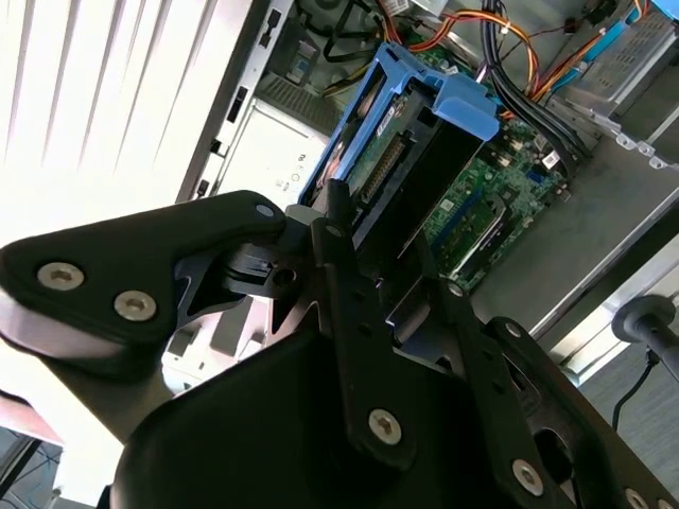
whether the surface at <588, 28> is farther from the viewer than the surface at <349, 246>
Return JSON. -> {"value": true}
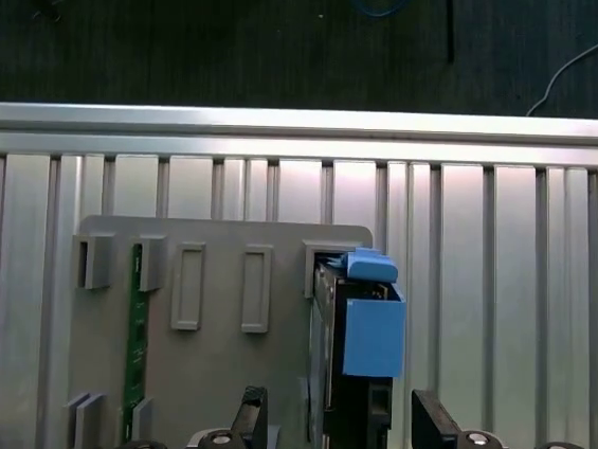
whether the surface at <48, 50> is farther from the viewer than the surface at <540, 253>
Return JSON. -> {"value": true}
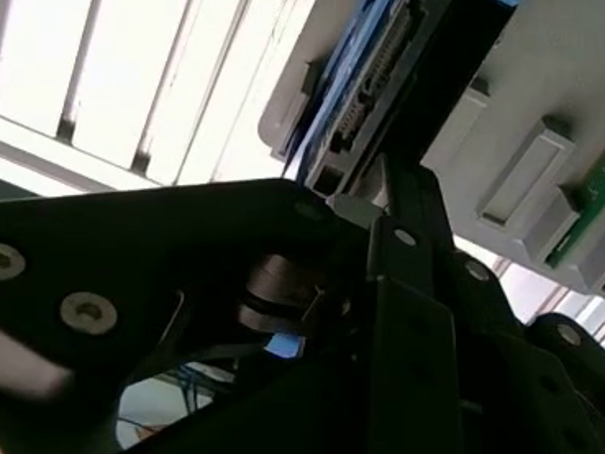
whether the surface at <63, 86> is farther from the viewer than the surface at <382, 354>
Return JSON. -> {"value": true}
